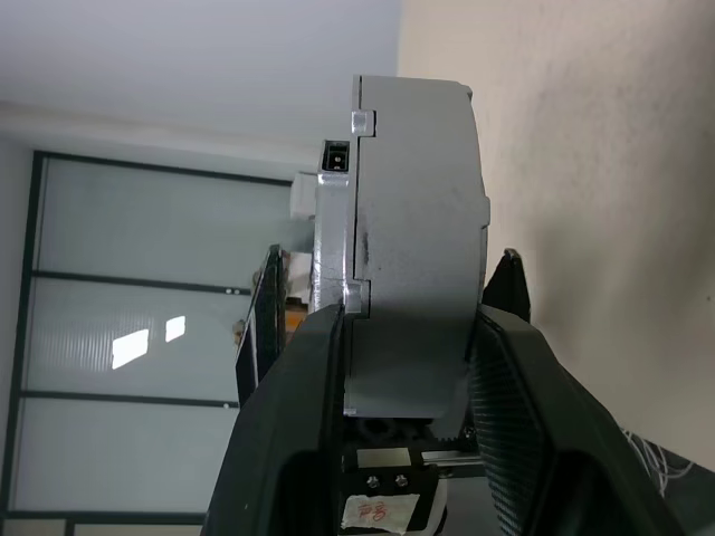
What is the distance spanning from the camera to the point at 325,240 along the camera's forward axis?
0.101 meters

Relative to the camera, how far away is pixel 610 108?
196 millimetres

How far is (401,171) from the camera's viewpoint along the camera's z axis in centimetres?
9.1

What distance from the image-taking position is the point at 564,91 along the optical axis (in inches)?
9.09

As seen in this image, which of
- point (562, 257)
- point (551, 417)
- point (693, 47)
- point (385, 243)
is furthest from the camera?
point (562, 257)

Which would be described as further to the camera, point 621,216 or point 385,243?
point 621,216

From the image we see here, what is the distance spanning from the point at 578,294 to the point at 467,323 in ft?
0.479

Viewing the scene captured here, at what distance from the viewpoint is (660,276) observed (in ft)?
0.530

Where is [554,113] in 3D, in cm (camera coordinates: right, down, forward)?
(11.1, -8.4, 23.9)

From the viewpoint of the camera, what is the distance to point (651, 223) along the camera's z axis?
167 millimetres

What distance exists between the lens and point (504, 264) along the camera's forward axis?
0.179 metres

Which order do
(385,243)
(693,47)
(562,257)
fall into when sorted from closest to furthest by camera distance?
(385,243) < (693,47) < (562,257)

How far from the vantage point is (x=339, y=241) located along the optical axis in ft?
0.326

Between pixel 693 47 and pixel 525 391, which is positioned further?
pixel 693 47

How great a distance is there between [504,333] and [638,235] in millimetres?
135

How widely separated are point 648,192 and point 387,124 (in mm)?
132

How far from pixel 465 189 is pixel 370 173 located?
0.064 feet

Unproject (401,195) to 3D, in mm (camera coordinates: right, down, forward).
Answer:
(10, -14, 89)

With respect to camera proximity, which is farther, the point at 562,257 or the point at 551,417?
the point at 562,257

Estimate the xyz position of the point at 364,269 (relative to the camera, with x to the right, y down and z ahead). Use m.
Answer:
(0.003, 0.000, 0.087)

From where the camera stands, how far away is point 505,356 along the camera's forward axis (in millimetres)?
72

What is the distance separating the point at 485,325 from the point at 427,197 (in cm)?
2.8
